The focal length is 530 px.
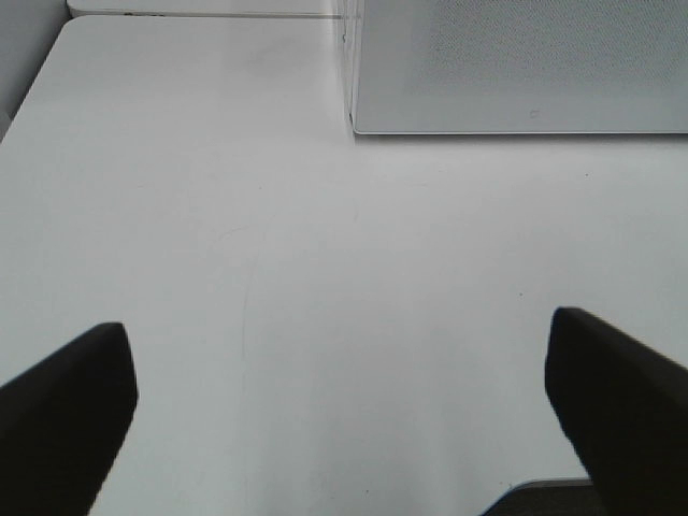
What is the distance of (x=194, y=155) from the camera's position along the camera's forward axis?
51.4 cm

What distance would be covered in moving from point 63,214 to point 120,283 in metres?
0.100

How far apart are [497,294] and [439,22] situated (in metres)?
0.225

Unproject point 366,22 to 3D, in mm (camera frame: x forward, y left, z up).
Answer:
(434, -19, 173)

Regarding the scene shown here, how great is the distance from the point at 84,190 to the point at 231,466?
28.9 centimetres

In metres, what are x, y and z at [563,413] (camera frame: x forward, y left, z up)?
(0.117, -0.048, -0.039)

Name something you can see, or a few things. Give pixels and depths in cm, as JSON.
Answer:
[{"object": "microwave", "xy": [516, 65], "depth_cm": 47.1}]

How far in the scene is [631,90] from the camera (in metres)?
0.496

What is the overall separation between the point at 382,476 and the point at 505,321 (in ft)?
0.480

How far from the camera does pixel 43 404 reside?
87mm

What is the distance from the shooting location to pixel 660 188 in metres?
0.493

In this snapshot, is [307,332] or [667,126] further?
[667,126]

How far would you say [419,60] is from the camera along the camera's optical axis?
0.463 meters

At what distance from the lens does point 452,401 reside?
13.86 inches

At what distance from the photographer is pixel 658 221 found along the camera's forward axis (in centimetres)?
46.5

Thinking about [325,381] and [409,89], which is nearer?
[325,381]

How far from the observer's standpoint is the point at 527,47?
459 mm
